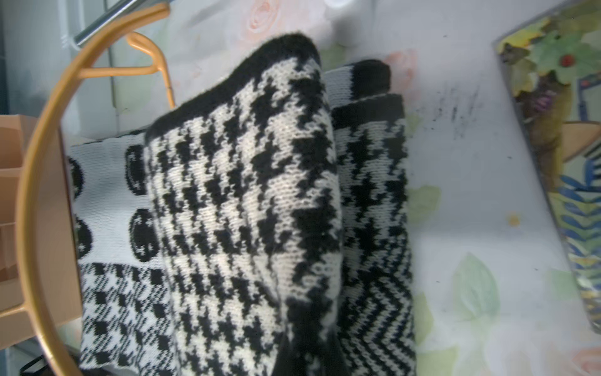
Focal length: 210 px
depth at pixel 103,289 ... 0.296 meters
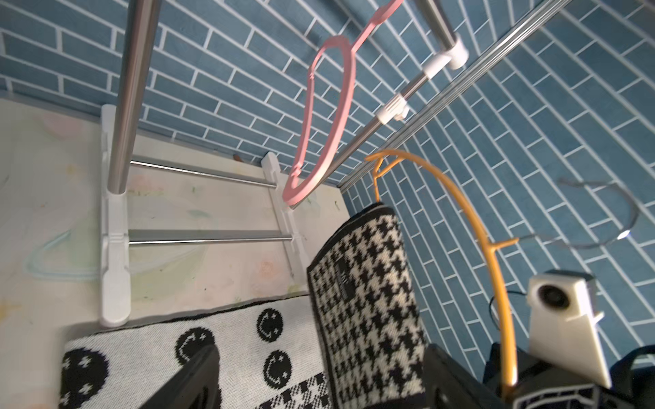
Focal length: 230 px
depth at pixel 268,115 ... 0.607 meters
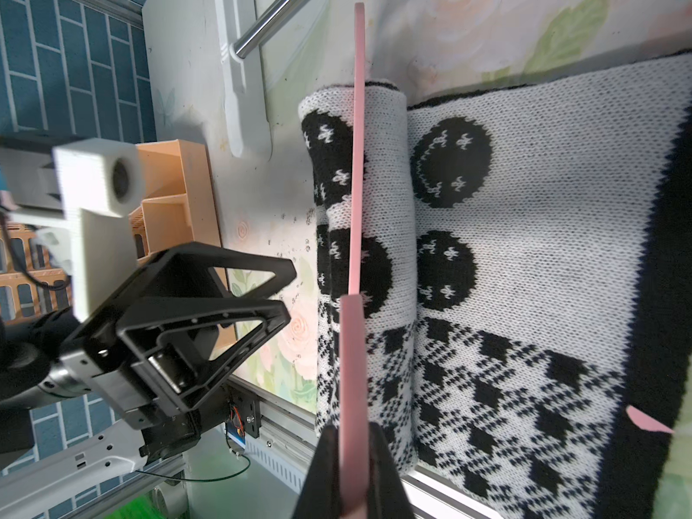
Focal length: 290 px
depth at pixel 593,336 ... 0.178 meters
